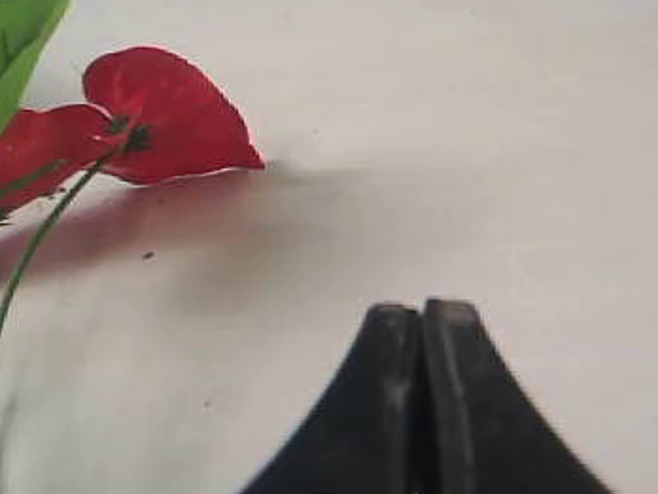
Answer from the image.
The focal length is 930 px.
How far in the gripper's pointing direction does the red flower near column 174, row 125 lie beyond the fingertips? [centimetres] The approach-axis offset between the TCP and the red flower near column 174, row 125 is 28.5cm.
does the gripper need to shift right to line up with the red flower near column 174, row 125 no
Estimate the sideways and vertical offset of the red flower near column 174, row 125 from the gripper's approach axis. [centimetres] To line the gripper up with the red flower near column 174, row 125 in its own frame, it should move 10.7cm to the left and 7.4cm down.
